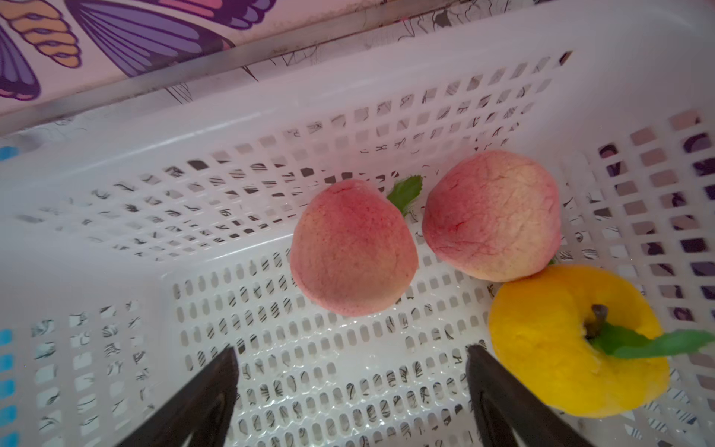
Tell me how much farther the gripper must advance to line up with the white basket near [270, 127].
That'd be 4.3cm.
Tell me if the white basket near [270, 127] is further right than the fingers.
no
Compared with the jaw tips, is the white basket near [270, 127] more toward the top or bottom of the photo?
The white basket near [270, 127] is closer to the top edge than the jaw tips.
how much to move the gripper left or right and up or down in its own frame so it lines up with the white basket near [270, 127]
Go 3.3cm to the left and 7.4cm up.
